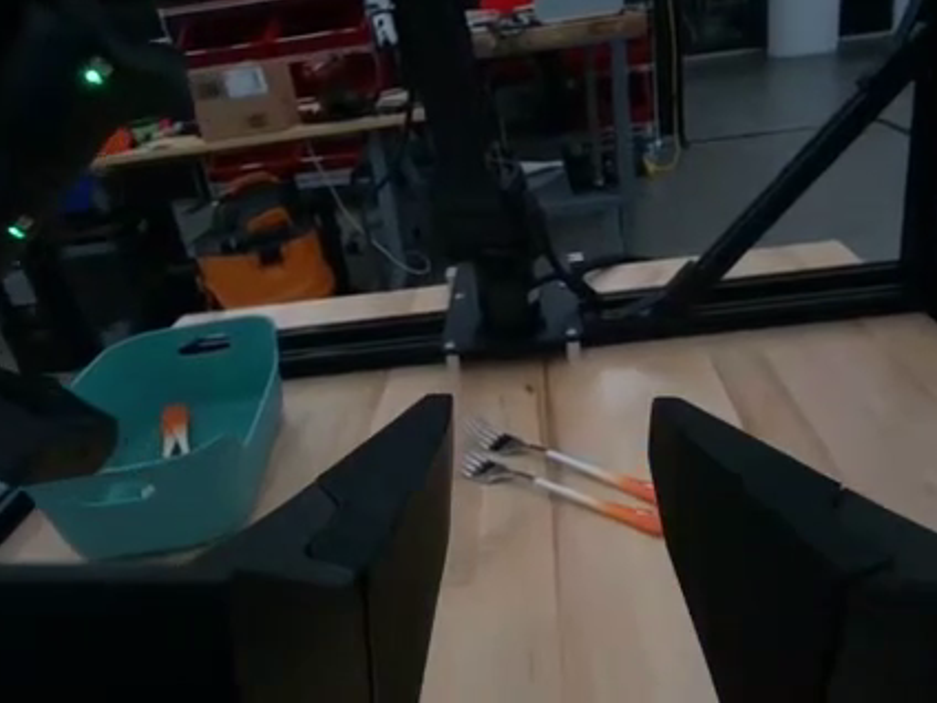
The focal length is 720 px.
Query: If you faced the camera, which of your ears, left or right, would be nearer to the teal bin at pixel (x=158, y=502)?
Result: Right
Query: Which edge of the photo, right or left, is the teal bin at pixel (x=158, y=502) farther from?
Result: Right
